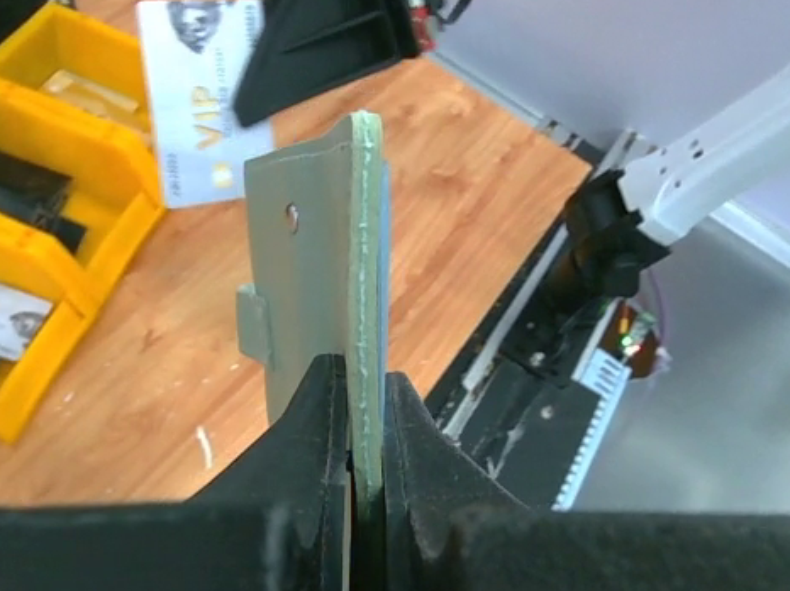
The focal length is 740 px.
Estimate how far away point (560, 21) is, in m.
0.869
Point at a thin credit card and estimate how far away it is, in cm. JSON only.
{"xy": [199, 33], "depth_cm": 30.3}
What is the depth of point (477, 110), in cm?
85.6
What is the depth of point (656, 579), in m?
0.032
